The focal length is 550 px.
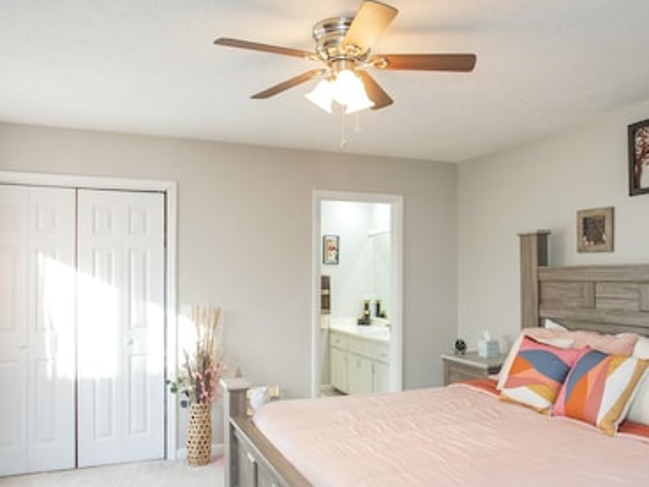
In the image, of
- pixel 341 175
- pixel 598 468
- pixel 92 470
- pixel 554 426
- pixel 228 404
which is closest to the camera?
pixel 598 468

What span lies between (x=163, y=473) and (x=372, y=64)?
3146 mm

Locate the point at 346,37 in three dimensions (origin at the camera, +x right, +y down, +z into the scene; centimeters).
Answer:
(8, -74, 206)

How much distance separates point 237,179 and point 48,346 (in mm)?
1846

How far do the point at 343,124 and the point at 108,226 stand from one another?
6.15 feet

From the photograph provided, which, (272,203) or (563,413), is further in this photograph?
(272,203)

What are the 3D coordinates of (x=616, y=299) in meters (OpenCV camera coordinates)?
(1.82, 0.35, 3.32)

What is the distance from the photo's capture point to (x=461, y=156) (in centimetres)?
482

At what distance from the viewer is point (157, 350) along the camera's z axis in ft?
13.9

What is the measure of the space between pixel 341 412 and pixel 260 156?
2.39m

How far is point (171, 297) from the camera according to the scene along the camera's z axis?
13.9 feet

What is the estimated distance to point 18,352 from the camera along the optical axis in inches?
156

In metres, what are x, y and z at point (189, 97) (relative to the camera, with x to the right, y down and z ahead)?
(-0.78, -0.84, 3.36)

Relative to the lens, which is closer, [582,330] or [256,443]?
[256,443]

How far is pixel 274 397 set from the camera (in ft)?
14.5

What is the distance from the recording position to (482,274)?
475cm

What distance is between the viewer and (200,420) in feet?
13.5

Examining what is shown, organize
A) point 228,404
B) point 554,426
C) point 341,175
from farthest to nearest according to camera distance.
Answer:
point 341,175 > point 228,404 > point 554,426

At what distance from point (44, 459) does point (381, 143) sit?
11.2 feet

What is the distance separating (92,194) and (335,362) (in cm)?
335

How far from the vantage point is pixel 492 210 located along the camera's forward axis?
4661 mm

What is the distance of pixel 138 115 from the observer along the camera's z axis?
3739 mm

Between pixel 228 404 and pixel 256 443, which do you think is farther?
pixel 228 404
